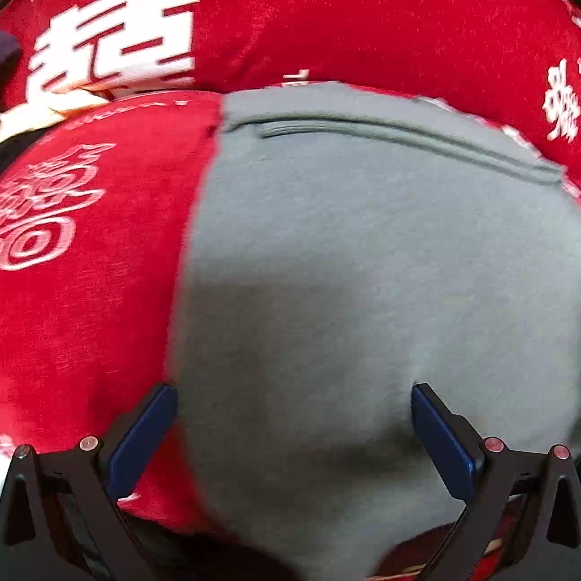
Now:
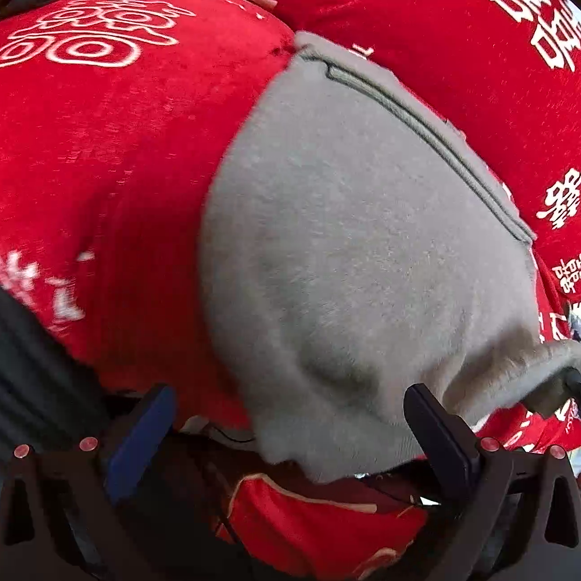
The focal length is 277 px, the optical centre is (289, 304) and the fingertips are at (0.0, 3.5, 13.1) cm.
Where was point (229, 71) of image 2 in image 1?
[165, 194]
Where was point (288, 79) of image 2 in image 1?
[217, 169]
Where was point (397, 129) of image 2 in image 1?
[359, 151]
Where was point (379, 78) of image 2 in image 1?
[316, 104]
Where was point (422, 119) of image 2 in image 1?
[382, 120]
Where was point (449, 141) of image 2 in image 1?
[424, 127]
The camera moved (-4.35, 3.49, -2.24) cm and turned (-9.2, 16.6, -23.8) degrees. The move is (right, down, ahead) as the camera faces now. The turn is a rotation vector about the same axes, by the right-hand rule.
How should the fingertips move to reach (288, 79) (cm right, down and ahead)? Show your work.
In image 1: (217, 169)
Lens distortion: large, but it has little effect on this depth
Corrected for the turn = (217, 169) rotated by (9.2, -16.6, 23.8) degrees = (199, 51)
Parallax in x = 199 - 288 = -89 px
Pixels from centre = 199 - 289 = -90 px
Depth = (focal length * move right - pixels from centre * move ahead) / parallax = (277 * (-4.35) - (-90) * (-2.24)) / (-89) = (-1204.95 - 201.6) / (-89) = -1406.55 / (-89) = 15.8 cm
Right of the camera ≈ 0.0 cm
Down from the camera ≈ -17.1 cm
Offset = (right, down, depth) - fingertips = (0.0, -17.1, 15.8) - (0.0, 3.5, 13.1) = (0.0, -20.6, 2.7) cm
If I closed now, would that point be between the fingertips? no
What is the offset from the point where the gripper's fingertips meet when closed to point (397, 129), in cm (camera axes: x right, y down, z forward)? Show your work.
In image 1: (359, 151)
Lens distortion: too large to triangulate
Estimated depth ≈ 19.0 cm
Right of the camera ≈ 9.3 cm
Down from the camera ≈ -15.0 cm
Offset = (right, down, depth) - fingertips = (9.3, -15.0, 19.0) - (0.0, 3.5, 13.1) = (9.3, -18.5, 5.9) cm
If I closed now, would that point be between the fingertips? no
